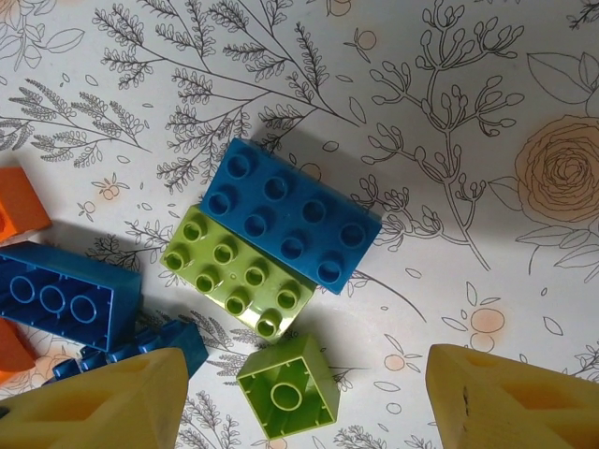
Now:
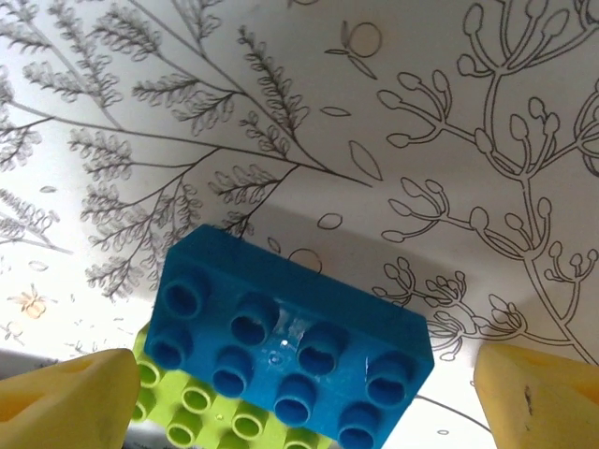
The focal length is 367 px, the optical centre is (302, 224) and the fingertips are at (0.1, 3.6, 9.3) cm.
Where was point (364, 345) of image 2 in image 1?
[343, 211]
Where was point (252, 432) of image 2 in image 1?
[257, 281]
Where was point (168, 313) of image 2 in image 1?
[227, 175]
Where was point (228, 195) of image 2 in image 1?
[270, 122]
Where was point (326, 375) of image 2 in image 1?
[316, 223]
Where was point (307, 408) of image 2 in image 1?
[301, 247]
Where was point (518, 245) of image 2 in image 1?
[441, 173]
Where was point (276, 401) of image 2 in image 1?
[282, 242]
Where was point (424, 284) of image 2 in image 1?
[383, 194]
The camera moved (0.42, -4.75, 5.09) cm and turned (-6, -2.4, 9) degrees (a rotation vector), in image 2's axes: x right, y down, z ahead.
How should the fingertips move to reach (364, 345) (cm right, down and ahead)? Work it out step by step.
In image 1: (343, 211)
Lens distortion: small
Without the rotation = (343, 211) rotated by (6, 2.4, -9) degrees = (353, 165)
Shift in y = 165 − 345 = -180 px
Pixels from centre = 165 − 224 = -59 px
Depth = (focal length × move down − pixels from centre × move ahead) / shift = (367 × (-4.75) − (-59) × 5.09) / (-180) = (-1743.25 − (-300.31)) / (-180) = -1442.94 / (-180) = 8.0 cm
Right of the camera = (x − centre x) × depth / focal length = (364 − 302) × 8.0 / 367 = 1.4 cm
Down from the camera = (y − centre y) × depth / focal length = (345 − 224) × 8.0 / 367 = 2.6 cm
From the fingertips = (right, down, depth) − fingertips = (1.4, 2.6, 8.0) − (0.1, 3.6, 9.3) = (1.3, -1.0, -1.3) cm
Would closing now pinch that exact spot? maybe
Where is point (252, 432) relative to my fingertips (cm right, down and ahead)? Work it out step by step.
In image 1: (257, 281)
Lens distortion: small
Without the rotation = (257, 281) rotated by (6, 2.4, -9) degrees = (279, 247)
Shift in y = 247 − 432 = -185 px
Pixels from centre = 247 − 224 = 23 px
Depth = (focal length × move down − pixels from centre × move ahead) / shift = (367 × (-4.75) − 23 × 5.09) / (-185) = (-1743.25 − 117.07) / (-185) = -1860.32 / (-185) = 10.1 cm
Right of the camera = (x − centre x) × depth / focal length = (252 − 302) × 10.1 / 367 = -1.4 cm
Down from the camera = (y − centre y) × depth / focal length = (432 − 224) × 10.1 / 367 = 5.7 cm
From the fingertips = (right, down, depth) − fingertips = (-1.4, 5.7, 10.1) − (0.1, 3.6, 9.3) = (-1.5, 2.1, 0.8) cm
Would closing now pinch that exact spot? no
